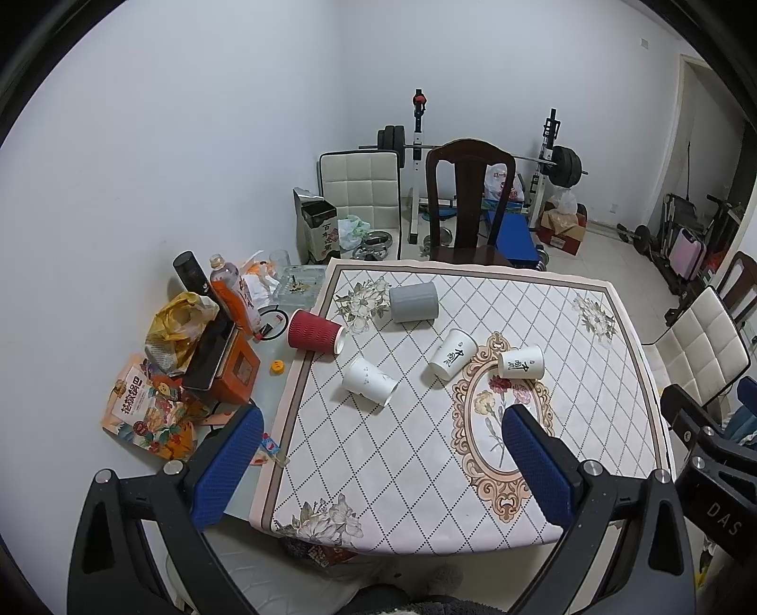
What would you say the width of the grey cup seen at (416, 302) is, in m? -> I'd say 0.106 m.
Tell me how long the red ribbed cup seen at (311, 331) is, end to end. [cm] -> Estimated 11.8 cm.
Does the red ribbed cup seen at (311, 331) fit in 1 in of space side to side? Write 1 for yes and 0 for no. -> 0
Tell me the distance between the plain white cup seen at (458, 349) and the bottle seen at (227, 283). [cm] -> Straight line: 49.6 cm.
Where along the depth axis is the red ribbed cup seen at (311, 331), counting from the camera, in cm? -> The depth is 59.0 cm.
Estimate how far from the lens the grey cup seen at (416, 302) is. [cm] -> Maybe 62.6 cm.
